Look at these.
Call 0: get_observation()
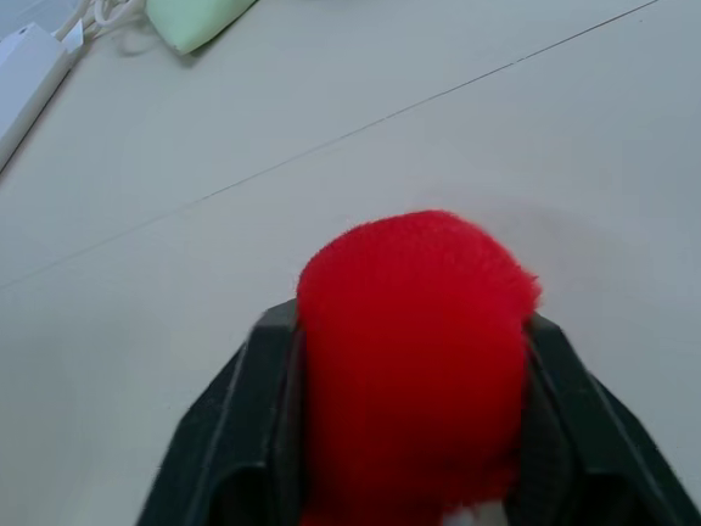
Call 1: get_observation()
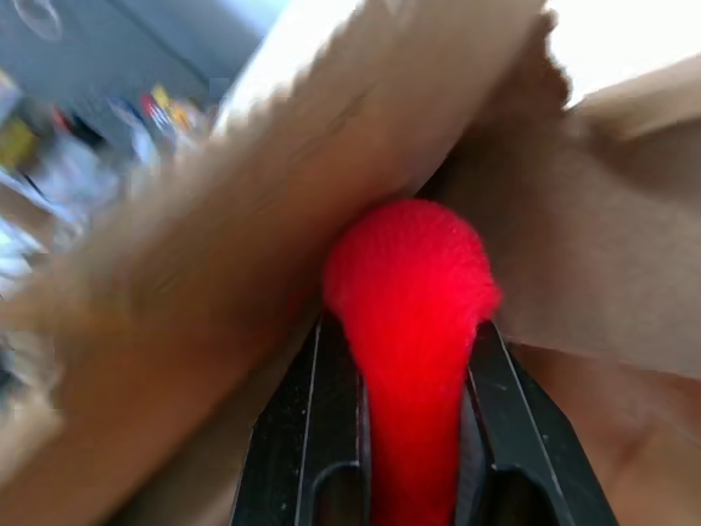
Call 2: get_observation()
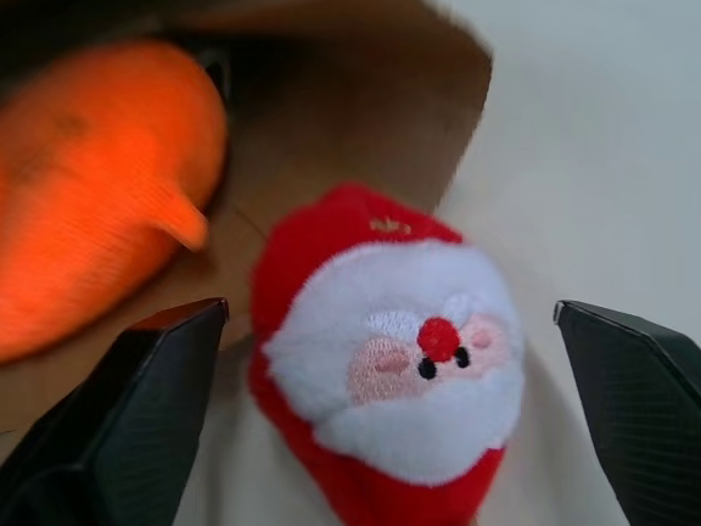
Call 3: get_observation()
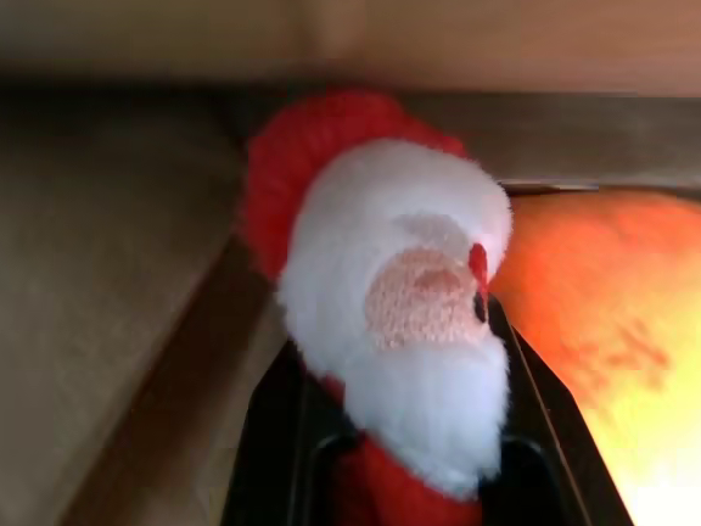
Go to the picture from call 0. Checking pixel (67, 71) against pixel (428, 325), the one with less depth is pixel (428, 325).
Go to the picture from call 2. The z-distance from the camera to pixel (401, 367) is 0.088m.
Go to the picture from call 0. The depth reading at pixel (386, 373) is 0.068m.
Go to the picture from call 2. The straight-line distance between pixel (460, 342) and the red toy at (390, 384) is 0.017m.
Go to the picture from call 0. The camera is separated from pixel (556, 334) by 0.073m.
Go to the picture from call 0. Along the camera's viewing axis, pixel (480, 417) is 0.067m out.
